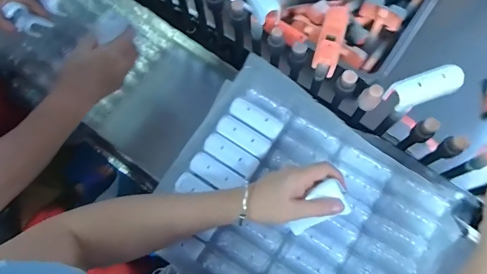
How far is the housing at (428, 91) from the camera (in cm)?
40.6
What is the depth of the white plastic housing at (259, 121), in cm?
50.8
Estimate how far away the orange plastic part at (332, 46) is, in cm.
43.3
